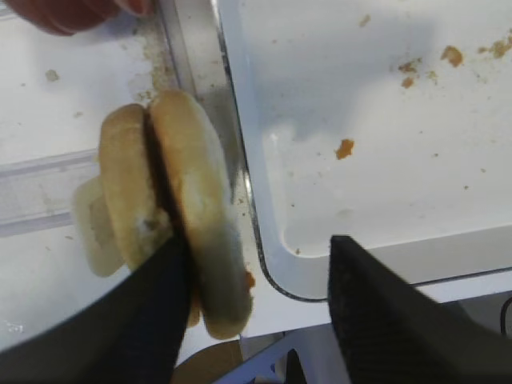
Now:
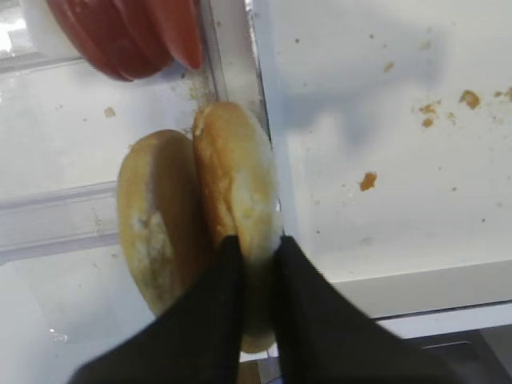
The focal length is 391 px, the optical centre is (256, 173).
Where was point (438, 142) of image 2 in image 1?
[418, 105]
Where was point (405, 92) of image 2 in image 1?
[383, 48]
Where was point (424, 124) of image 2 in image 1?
[403, 84]
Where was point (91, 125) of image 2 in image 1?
[31, 90]
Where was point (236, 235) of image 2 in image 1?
moved
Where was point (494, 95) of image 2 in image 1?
[478, 51]
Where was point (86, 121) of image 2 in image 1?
[25, 86]
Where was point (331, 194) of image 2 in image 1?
[305, 163]
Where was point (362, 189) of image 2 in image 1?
[339, 157]
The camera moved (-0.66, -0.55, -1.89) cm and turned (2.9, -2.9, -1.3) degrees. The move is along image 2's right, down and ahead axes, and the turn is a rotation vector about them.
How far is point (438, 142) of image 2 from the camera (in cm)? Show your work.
Same point in image 1: (418, 105)
Lens distortion: small
Without the rotation = (418, 105) rotated by (-2.9, 2.9, 1.3) degrees = (442, 128)
Parallax in y = 128 - 142 = -14 px
Pixels from centre = 128 - 173 = -45 px
Depth = (focal length · move down - pixels from centre · move ahead) / parallax = (391 · (-0.55) - (-45) · (-1.89)) / (-14) = (-215.05 - 85.05) / (-14) = -300.1 / (-14) = 21.4 cm
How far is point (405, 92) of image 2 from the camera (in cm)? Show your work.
Same point in image 1: (383, 48)
Lens distortion: small
Without the rotation = (383, 48) rotated by (-2.9, 2.9, 1.3) degrees = (406, 71)
Parallax in y = 71 - 92 = -21 px
Pixels from centre = 71 - 173 = -102 px
Depth = (focal length · move down - pixels from centre · move ahead) / parallax = (391 · (-0.55) - (-102) · (-1.89)) / (-21) = (-215.05 - 192.78) / (-21) = -407.83 / (-21) = 19.4 cm
